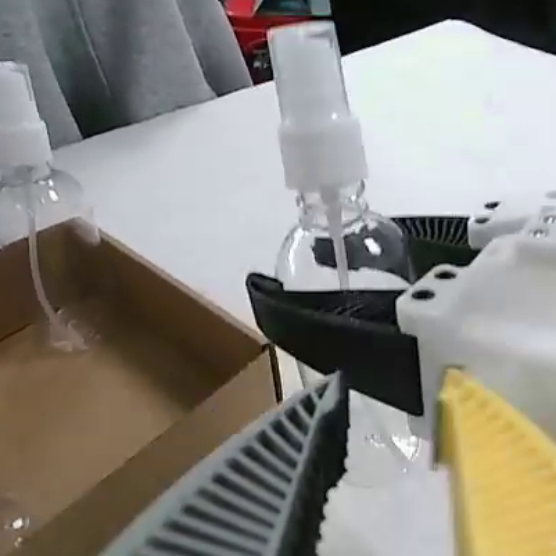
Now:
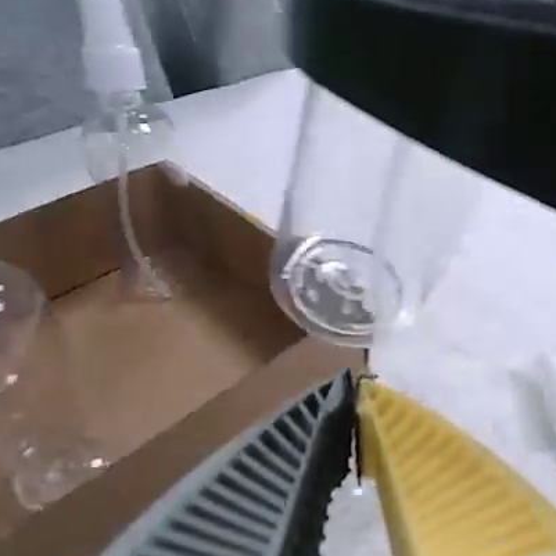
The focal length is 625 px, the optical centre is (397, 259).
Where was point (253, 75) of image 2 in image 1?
[165, 114]
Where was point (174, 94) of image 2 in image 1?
[83, 135]
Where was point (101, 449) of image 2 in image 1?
[23, 509]
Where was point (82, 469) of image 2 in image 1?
[4, 532]
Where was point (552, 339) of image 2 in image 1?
hidden
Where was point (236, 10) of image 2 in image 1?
[145, 51]
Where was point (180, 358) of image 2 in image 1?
[97, 412]
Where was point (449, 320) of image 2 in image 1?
hidden
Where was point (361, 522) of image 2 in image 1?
out of view
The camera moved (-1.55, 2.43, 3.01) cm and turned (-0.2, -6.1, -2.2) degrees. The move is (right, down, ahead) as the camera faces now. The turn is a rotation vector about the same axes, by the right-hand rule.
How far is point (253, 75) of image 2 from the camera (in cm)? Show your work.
Match in image 1: (165, 114)
Lens distortion: small
Corrected for the turn = (165, 114) rotated by (0.2, 6.1, 2.2) degrees = (243, 109)
Disparity in y = 109 - 75 = 34 px
Pixels from centre = 109 - 259 = -150 px
Depth = (focal length * move down - pixels from centre * move ahead) / disparity = (625 * 2.43 - (-150) * 3.01) / 34 = (1518.75 - (-451.5)) / 34 = 1970.25 / 34 = 57.9 cm
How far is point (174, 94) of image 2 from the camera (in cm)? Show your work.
Match in image 1: (83, 135)
Lens distortion: small
Corrected for the turn = (83, 135) rotated by (0.2, 6.1, 2.2) degrees = (167, 128)
Disparity in y = 128 - 94 = 34 px
Pixels from centre = 128 - 259 = -131 px
Depth = (focal length * move down - pixels from centre * move ahead) / disparity = (625 * 2.43 - (-131) * 3.01) / 34 = (1518.75 - (-394.31)) / 34 = 1913.06 / 34 = 56.3 cm
